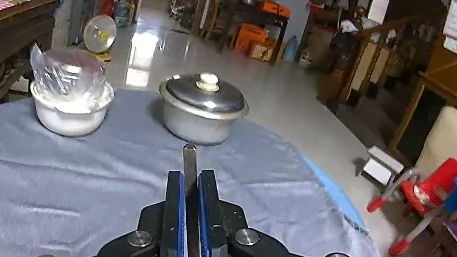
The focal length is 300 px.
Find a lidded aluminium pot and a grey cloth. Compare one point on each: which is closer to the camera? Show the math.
Lidded aluminium pot: at (204, 109), depth: about 64.9 cm
Grey cloth: at (49, 197), depth: about 43.2 cm
Depths: 43.2 < 64.9
Closer: grey cloth
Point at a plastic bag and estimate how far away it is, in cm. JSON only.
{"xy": [68, 76], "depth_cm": 54.0}
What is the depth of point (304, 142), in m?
2.244
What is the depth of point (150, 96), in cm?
87.6
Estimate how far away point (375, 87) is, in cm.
300.8
